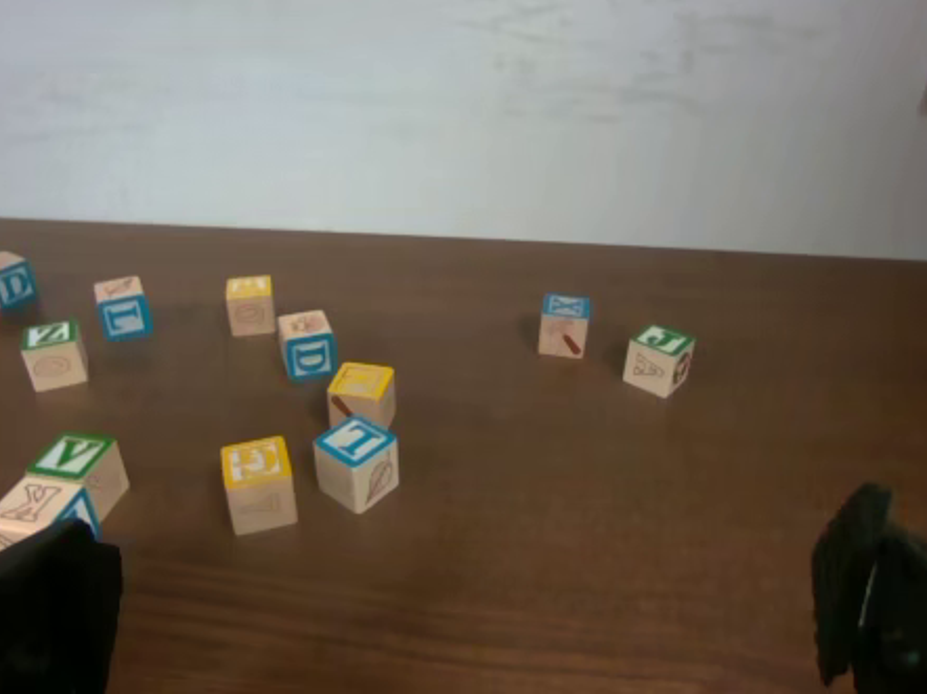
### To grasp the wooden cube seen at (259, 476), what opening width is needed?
About 2.8 centimetres

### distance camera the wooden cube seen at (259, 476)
About 31.7 centimetres

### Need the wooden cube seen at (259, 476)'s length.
About 4.2 centimetres

